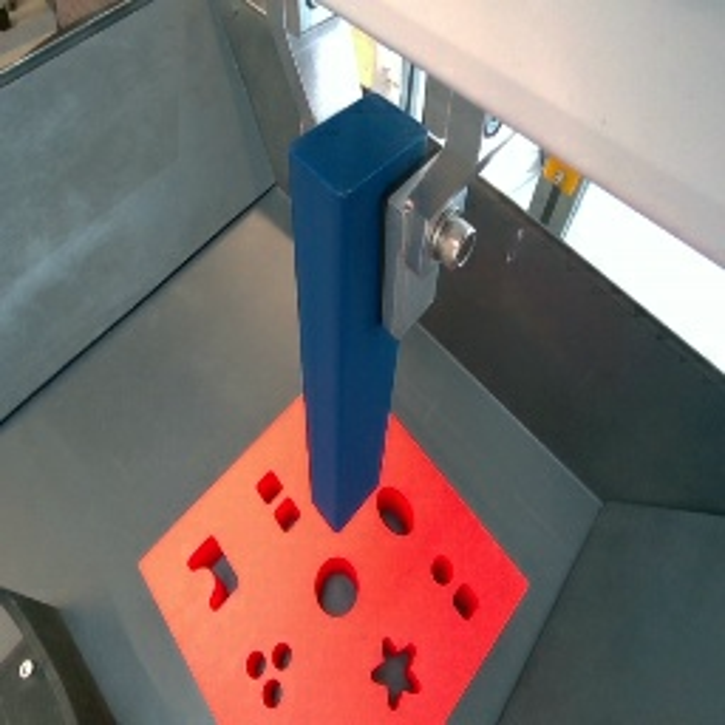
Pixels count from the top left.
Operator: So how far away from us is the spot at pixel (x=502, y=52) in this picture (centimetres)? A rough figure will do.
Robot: 7 cm.
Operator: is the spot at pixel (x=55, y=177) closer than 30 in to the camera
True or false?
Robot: True
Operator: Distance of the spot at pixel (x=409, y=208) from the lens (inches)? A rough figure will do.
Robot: Roughly 4 in.
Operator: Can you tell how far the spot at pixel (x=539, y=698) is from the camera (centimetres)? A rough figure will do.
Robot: Somewhere near 36 cm.
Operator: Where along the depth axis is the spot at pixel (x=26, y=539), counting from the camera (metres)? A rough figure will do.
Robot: Roughly 0.42 m from the viewpoint.
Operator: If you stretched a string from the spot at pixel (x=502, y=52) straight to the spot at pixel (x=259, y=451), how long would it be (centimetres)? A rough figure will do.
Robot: I get 36 cm.
